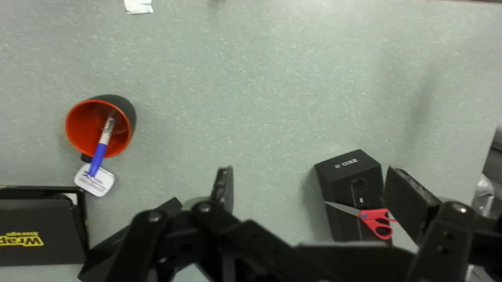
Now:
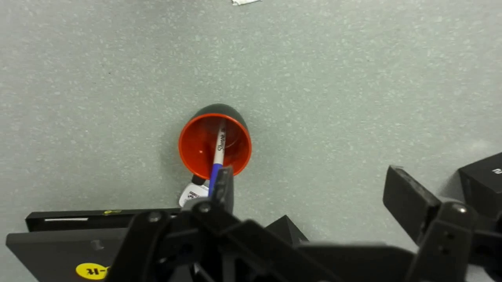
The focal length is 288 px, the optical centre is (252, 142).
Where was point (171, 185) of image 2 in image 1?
[68, 164]
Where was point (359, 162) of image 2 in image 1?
[236, 154]
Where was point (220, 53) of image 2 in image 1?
[116, 51]
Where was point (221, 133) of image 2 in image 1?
[110, 119]
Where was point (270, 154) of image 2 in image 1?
[161, 142]
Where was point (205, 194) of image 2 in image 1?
[99, 174]
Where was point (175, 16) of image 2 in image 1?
[75, 16]
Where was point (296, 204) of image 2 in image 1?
[184, 187]
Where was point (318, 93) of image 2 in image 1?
[201, 93]
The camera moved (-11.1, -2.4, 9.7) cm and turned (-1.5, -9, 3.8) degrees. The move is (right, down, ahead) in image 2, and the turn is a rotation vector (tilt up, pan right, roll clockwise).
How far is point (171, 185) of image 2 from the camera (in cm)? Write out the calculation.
Match in image 1: (68, 164)
Lens distortion: small
With the camera's turn undone = (68, 164) rotated by (1.5, 9, -3.8) degrees = (128, 165)
Parallax in x = 128 - 171 = -43 px
Pixels from centre = 128 - 252 = -124 px
Depth = (focal length * move right - pixels from centre * move ahead) / parallax = (288 * (-11.1) - (-124) * 9.7) / (-43) = (-3196.8 - (-1202.8)) / (-43) = -1994 / (-43) = 46.4 cm
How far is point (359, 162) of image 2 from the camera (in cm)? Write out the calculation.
Match in image 1: (236, 154)
Lens distortion: small
With the camera's turn undone = (236, 154) rotated by (1.5, 9, -3.8) degrees = (282, 146)
Parallax in x = 282 - 359 = -77 px
Pixels from centre = 282 - 252 = 30 px
Depth = (focal length * move right - pixels from centre * move ahead) / parallax = (288 * (-11.1) - 30 * 9.7) / (-77) = (-3196.8 - 291) / (-77) = -3487.8 / (-77) = 45.3 cm
